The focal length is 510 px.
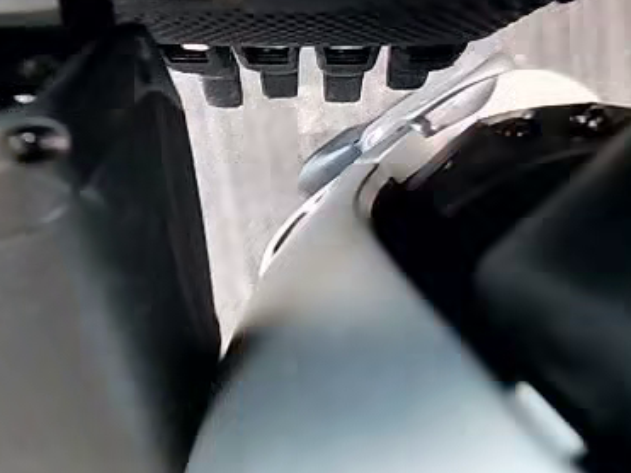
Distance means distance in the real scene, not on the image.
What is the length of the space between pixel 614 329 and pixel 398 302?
0.024m

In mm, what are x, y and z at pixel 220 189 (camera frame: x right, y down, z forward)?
(-124, -62, 670)

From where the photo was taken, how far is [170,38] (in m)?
0.076

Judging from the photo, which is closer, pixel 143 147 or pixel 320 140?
pixel 143 147

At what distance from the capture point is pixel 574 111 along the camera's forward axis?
0.294ft

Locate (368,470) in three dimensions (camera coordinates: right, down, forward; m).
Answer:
(0.005, 0.022, 0.051)

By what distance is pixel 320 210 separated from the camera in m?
0.093

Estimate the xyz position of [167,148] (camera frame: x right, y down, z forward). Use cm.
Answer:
(-1.6, -1.0, 5.5)

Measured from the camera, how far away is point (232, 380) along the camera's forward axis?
0.065 metres

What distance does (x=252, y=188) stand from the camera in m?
0.669

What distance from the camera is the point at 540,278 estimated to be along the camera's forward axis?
48 millimetres

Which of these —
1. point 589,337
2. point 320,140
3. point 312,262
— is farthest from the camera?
point 320,140

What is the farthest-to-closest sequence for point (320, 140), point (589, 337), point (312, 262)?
1. point (320, 140)
2. point (312, 262)
3. point (589, 337)

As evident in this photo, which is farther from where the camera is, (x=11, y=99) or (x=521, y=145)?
(x=521, y=145)

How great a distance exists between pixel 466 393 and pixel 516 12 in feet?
0.171

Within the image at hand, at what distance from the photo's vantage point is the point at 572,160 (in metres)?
0.077

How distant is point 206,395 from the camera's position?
6.4 cm

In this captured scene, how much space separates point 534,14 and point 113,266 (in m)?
0.704

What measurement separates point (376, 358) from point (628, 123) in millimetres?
56

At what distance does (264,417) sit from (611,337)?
0.117ft

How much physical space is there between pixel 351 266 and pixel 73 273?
3.5cm

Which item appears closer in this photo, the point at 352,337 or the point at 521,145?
the point at 352,337

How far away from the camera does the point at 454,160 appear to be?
8.8 cm
